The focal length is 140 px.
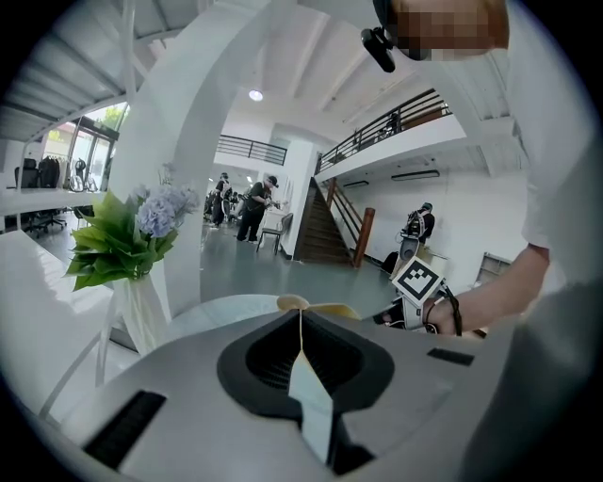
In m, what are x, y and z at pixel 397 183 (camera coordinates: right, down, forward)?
(2.419, -1.459, 3.071)

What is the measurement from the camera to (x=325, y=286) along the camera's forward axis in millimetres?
1816

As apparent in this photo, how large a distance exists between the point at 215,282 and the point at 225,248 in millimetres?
1131

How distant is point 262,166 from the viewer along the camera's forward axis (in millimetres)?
4899

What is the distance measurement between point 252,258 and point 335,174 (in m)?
3.623

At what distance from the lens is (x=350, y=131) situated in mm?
4881

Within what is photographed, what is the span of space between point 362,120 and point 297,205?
459.3cm

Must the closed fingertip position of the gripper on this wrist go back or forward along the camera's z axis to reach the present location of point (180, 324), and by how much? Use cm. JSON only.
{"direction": "forward", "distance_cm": 17.9}

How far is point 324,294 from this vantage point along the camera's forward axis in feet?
5.375

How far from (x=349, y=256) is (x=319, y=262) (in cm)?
81.6

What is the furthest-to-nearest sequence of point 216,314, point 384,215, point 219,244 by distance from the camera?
point 384,215 > point 219,244 > point 216,314

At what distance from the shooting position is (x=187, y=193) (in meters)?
0.172

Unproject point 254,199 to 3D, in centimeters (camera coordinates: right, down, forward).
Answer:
(-94.4, -84.1, 274.5)

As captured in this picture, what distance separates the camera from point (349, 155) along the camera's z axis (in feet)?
12.903

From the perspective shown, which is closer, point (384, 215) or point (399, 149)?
point (399, 149)

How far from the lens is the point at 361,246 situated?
2814 mm

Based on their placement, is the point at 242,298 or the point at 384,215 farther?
the point at 384,215

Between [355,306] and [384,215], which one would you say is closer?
[355,306]

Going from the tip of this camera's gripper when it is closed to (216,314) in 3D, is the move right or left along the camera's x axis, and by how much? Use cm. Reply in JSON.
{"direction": "left", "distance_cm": 27.4}

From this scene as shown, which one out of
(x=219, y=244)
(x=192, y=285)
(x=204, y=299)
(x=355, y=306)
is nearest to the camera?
(x=192, y=285)

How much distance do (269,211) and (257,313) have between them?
8.207 ft

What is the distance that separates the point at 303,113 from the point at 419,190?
16.189 feet

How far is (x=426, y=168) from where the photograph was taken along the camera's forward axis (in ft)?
7.301

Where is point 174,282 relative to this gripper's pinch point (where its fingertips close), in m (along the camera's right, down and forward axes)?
(-0.362, 0.065, 0.202)

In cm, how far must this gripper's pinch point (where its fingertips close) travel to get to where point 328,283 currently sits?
191.8

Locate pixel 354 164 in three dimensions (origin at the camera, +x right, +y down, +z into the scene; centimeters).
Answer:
(140.6, -202.3, 337.8)

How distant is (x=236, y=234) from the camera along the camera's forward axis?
330.7 cm
